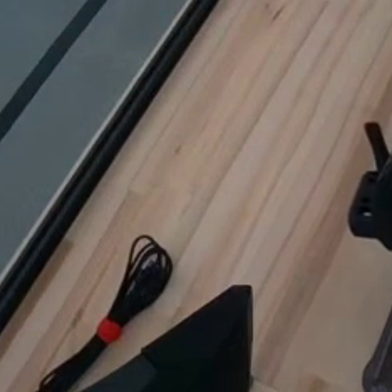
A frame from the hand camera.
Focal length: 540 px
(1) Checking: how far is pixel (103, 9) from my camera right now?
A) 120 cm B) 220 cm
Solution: B
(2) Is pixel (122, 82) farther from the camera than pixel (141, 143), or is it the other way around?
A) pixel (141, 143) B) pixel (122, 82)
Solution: B
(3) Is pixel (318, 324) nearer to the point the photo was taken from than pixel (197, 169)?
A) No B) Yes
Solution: B
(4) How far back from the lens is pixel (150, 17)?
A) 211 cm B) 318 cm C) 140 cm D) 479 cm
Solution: A
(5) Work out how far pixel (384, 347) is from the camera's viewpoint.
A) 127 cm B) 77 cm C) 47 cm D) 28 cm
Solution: C
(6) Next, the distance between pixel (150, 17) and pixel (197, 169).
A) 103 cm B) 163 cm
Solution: B
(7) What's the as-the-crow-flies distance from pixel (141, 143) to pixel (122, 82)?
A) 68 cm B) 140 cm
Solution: B
